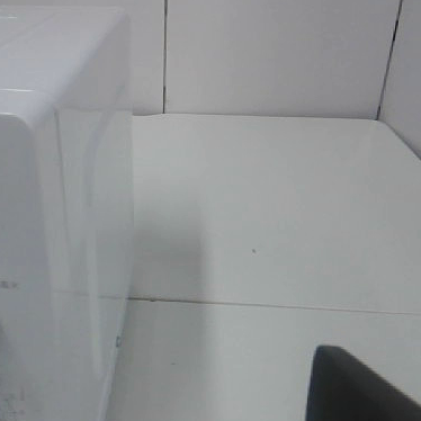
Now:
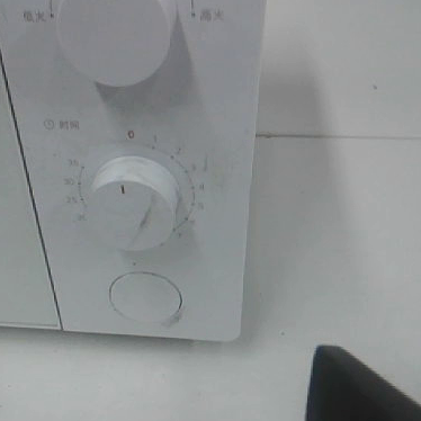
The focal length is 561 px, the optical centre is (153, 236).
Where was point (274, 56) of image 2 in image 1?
[171, 216]
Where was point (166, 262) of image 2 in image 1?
out of view
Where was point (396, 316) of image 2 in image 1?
out of view
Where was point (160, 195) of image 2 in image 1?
out of view
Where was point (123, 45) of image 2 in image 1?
out of view
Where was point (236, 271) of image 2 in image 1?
out of view
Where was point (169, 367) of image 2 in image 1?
out of view
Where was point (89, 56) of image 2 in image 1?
out of view
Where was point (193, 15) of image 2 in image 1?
out of view
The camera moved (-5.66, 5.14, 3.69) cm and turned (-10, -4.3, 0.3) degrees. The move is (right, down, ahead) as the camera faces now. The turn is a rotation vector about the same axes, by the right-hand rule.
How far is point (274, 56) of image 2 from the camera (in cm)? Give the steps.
Match in image 1: (171, 216)
Lens distortion: small
With the camera's turn undone = (171, 216) rotated by (10, 4.3, -0.3) degrees = (214, 116)
Disparity in x = 214 - 274 = -60 px
Pixels from centre = 214 - 153 = 61 px
Depth = (focal length × move right - pixels from centre × move ahead) / disparity = (561 × (-5.66) - 61 × 3.69) / (-60) = (-3175.26 - 225.09) / (-60) = -3400.35 / (-60) = 56.7 cm
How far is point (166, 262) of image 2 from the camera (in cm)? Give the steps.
Match in image 1: out of view, so can't triangulate
Estimated depth ≈ 24.8 cm
